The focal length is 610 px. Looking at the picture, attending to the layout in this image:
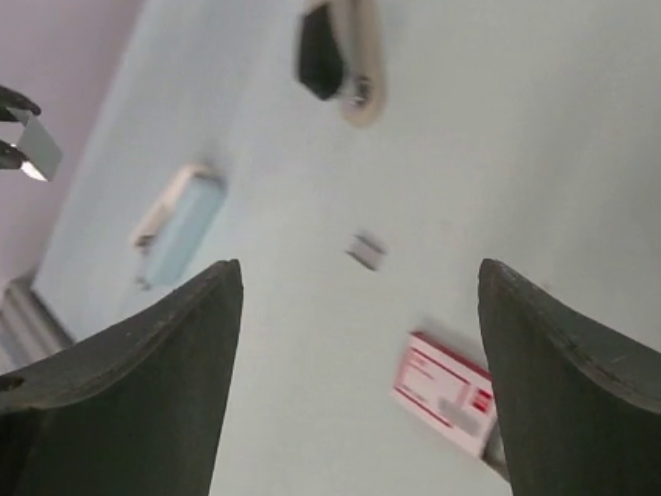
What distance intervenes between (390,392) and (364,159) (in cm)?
16.1

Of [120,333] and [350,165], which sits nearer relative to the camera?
[120,333]

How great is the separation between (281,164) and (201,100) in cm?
15.3

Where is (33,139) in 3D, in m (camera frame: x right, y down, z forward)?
(-0.098, -0.036, 0.202)

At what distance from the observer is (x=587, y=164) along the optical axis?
31.1 centimetres

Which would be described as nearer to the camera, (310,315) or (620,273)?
(620,273)

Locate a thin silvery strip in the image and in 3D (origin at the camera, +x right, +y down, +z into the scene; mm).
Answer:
(37, 148), at (-99, -34, 206)

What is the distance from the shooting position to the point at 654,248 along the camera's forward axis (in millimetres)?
280

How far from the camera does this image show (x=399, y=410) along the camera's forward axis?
0.359 meters

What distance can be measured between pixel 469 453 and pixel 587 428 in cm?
26.6

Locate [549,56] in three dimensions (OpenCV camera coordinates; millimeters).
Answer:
(128, -112, 339)

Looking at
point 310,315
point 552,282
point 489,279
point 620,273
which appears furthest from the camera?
point 310,315

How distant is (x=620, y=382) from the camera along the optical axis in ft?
0.238

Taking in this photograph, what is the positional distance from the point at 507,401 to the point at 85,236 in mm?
648

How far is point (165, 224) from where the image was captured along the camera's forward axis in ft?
1.707

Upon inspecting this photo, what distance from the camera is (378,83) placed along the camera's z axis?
1.384ft

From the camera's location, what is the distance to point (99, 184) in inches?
27.25

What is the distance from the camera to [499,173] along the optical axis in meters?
0.346
